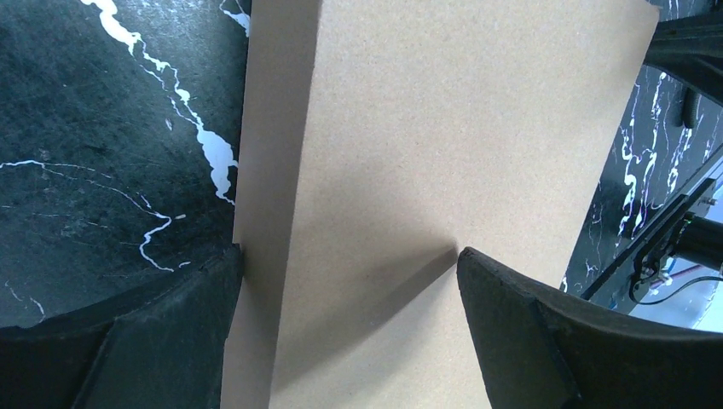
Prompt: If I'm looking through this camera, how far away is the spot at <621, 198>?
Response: It's about 15.2 inches away.

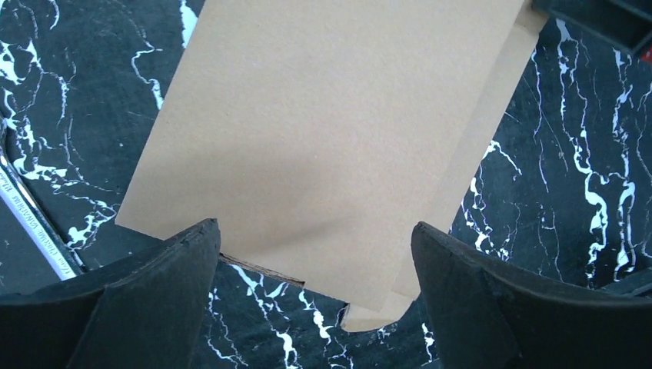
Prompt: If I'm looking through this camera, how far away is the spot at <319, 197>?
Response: It's about 8.2 inches away.

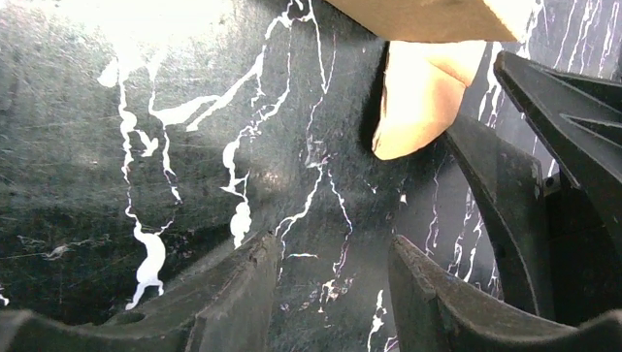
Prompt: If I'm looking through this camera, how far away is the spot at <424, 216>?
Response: It's about 9.4 inches away.

